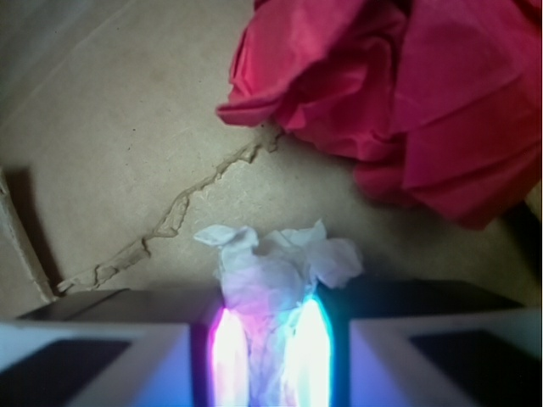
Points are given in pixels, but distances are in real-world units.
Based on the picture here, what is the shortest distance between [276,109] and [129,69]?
0.06m

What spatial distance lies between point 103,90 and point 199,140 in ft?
0.11

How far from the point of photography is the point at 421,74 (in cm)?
3.0

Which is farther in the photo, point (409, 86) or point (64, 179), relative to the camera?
point (64, 179)

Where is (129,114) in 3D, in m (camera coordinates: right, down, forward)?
(-0.036, -0.026, 0.077)

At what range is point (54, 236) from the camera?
0.249 ft

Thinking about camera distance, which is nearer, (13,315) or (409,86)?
(409,86)

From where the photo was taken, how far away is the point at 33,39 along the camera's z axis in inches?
3.13

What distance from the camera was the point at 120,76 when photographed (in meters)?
0.08

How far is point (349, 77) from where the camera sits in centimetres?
3.5

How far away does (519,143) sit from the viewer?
3.1cm

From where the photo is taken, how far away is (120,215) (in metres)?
0.07

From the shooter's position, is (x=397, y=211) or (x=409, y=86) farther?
(x=397, y=211)

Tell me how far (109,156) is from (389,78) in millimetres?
71

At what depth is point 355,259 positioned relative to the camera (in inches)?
2.66

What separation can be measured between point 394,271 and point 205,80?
7.0cm

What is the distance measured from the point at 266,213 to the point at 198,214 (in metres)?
0.02

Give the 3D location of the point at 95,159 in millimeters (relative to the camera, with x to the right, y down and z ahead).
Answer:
(-46, -13, 77)

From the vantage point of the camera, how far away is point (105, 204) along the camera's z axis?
75 mm

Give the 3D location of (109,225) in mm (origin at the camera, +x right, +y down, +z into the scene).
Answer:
(-40, 5, 75)

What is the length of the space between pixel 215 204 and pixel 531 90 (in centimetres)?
6.3
